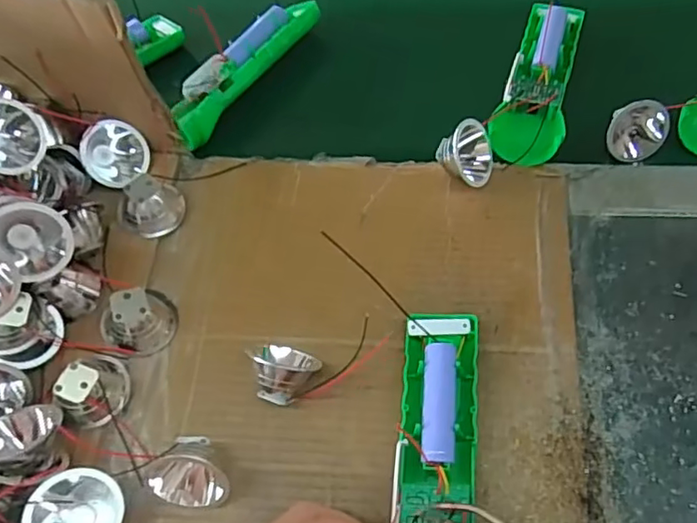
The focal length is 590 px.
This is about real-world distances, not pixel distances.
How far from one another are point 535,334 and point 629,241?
0.301 feet

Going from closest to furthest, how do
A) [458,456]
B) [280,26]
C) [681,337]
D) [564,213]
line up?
1. [458,456]
2. [681,337]
3. [564,213]
4. [280,26]

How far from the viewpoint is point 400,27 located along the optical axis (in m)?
0.890

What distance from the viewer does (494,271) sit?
36.5 cm

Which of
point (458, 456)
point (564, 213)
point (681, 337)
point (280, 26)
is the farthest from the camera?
point (280, 26)

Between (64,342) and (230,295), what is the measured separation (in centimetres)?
9.9

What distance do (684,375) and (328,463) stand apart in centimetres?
21.4

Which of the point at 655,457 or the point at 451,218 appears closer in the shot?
the point at 655,457

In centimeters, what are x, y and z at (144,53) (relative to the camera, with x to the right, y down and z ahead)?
(-15.4, -16.0, 48.0)

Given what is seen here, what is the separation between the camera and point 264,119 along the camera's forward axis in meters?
0.907

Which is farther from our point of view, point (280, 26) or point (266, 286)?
point (280, 26)

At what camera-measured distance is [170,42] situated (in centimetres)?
48.7

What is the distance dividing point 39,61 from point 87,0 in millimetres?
57

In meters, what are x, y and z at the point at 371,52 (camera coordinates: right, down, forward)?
(0.040, -0.317, 0.906)

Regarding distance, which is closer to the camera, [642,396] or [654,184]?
[642,396]

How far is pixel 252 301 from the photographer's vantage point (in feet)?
1.252

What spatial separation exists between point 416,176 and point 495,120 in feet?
0.232

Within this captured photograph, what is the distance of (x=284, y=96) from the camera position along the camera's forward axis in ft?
3.005

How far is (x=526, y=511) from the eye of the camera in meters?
0.301

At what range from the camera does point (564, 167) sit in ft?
1.272

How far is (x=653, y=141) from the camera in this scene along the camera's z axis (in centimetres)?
38.3

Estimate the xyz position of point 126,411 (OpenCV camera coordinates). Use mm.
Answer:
(-128, 89, 357)

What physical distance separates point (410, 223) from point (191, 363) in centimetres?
16.4
